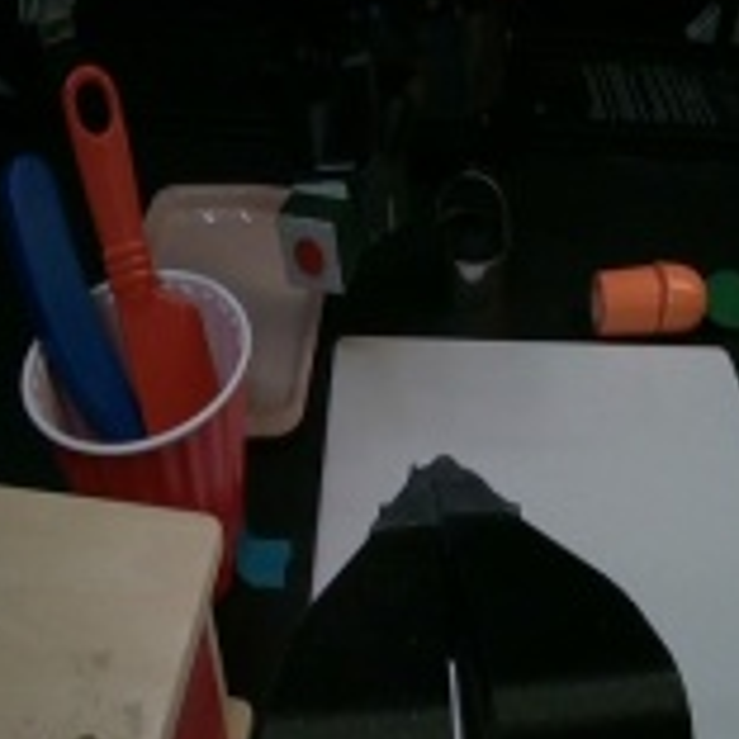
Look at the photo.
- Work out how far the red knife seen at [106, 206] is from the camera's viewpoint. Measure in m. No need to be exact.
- The red knife seen at [106, 206] sits about 0.33 m away.
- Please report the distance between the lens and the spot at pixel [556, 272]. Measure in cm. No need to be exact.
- The spot at pixel [556, 272] sits about 54 cm away.
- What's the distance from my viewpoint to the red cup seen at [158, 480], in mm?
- Around 312 mm.
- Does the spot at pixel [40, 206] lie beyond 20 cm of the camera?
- yes
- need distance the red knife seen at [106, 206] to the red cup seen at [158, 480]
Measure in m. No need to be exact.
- 0.10 m or so.
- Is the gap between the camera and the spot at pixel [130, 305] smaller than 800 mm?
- yes
